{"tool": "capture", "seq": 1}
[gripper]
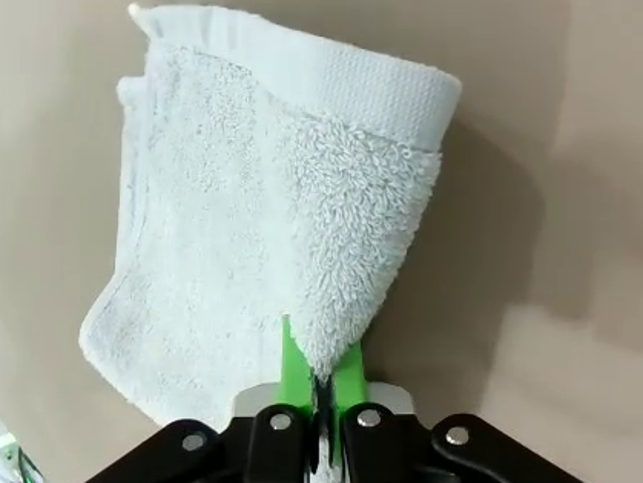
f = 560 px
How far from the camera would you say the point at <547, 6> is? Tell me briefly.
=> 0.143 m, roughly.
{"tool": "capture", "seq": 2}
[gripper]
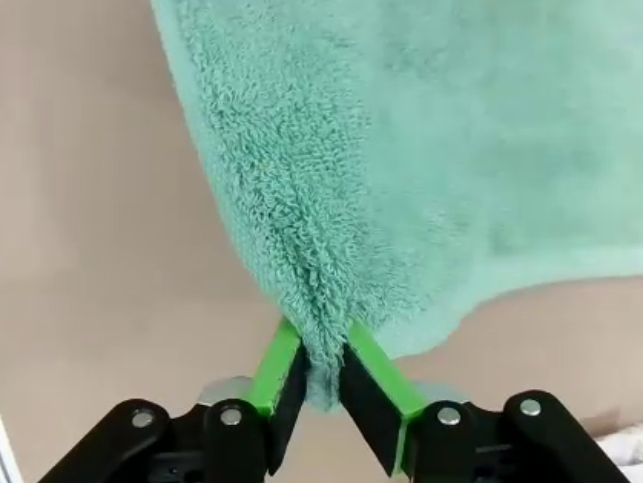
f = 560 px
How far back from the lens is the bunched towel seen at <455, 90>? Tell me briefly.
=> Approximately 0.250 m.
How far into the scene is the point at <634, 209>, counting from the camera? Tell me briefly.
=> Roughly 0.280 m from the viewpoint.
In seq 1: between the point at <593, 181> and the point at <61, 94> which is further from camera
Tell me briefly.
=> The point at <61, 94> is more distant.
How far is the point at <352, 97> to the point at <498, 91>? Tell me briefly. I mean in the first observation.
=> I'd say 0.058 m.
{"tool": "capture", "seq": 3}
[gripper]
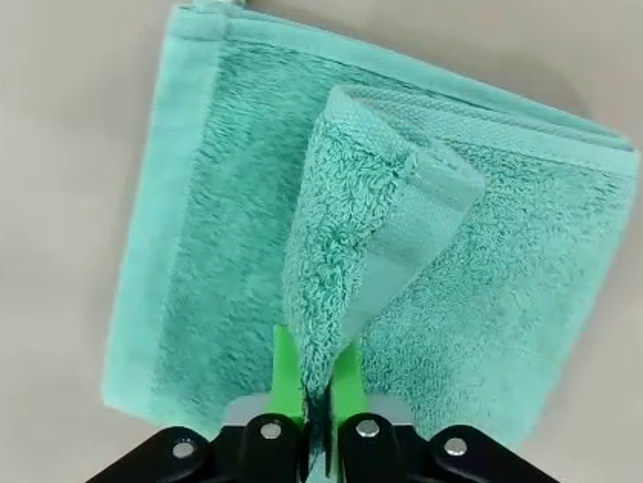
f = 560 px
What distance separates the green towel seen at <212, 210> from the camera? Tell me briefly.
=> 0.194 m, roughly.
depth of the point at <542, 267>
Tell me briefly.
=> It's roughly 0.180 m from the lens.
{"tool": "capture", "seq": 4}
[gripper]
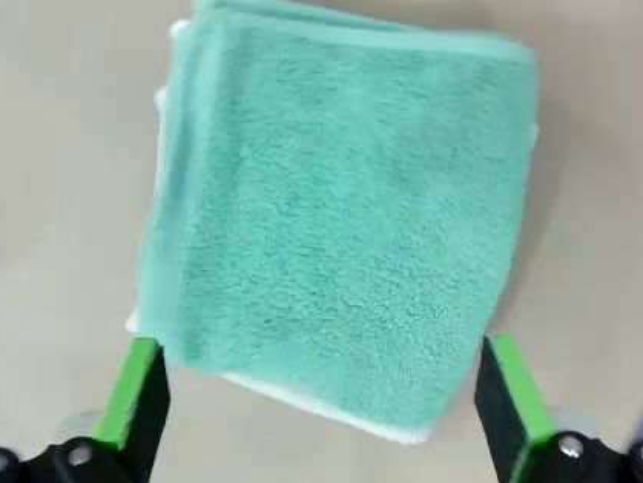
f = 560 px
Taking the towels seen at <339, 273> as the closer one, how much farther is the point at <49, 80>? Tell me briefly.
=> by 0.071 m
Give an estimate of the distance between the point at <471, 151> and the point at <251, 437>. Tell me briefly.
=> It's about 0.237 m.
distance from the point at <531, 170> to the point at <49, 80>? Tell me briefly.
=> Roughly 0.302 m in a straight line.
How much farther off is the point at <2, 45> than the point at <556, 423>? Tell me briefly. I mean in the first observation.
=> 0.221 m more distance.
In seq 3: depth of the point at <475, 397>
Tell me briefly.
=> Depth: 0.200 m.
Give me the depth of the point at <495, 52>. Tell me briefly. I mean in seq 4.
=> I'd say 0.212 m.
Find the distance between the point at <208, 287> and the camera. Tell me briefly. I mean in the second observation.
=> The depth is 0.279 m.
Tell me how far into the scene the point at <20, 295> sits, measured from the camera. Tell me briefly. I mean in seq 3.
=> Approximately 0.221 m.
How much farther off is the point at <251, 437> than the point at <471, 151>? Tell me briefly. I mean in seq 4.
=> by 0.127 m
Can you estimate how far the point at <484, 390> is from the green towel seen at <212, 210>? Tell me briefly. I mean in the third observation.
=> That's roughly 0.120 m.
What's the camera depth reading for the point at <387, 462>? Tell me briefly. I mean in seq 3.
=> Looks like 0.094 m.
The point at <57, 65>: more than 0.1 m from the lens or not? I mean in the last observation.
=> yes
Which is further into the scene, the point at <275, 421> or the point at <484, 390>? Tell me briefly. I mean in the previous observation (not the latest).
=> The point at <484, 390>, by depth.
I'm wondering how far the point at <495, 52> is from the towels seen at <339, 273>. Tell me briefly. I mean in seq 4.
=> Somewhere around 0.120 m.
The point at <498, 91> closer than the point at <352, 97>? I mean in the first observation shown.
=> no
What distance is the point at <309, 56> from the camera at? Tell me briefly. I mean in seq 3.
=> Maybe 0.174 m.
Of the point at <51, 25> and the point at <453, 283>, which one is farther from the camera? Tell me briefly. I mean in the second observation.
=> The point at <453, 283> is the farther one.
